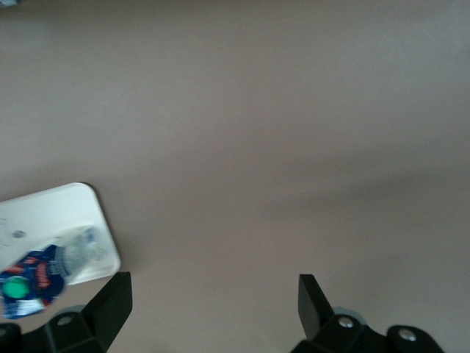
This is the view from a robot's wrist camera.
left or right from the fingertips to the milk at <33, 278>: left
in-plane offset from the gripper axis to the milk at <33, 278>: left 31 cm and down 13 cm
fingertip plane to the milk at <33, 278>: 27 cm
